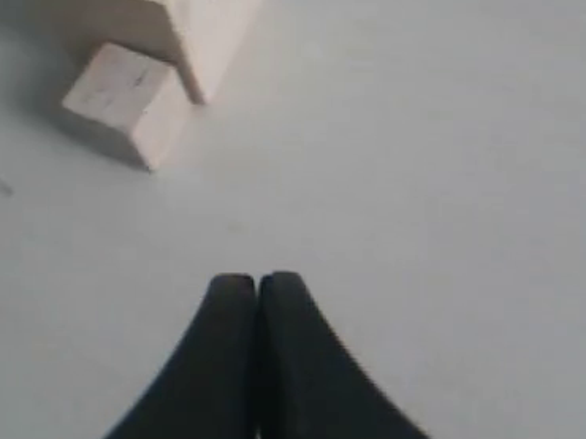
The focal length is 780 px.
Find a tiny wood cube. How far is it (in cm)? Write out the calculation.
Position in the image: (129, 102)
Edges: (81, 76), (178, 133)
Size in pixels = sqrt((178 - 81)^2 + (133 - 76)^2) = 113 px
True size ≈ 5.3 cm
Depth = focal length * true size / size in pixels = 780 * 5.3 / 113 = 36.6 cm
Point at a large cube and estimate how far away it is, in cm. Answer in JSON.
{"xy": [189, 19], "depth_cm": 33.8}
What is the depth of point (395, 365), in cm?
30.8
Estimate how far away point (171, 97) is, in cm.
35.8
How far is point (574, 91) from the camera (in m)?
0.36
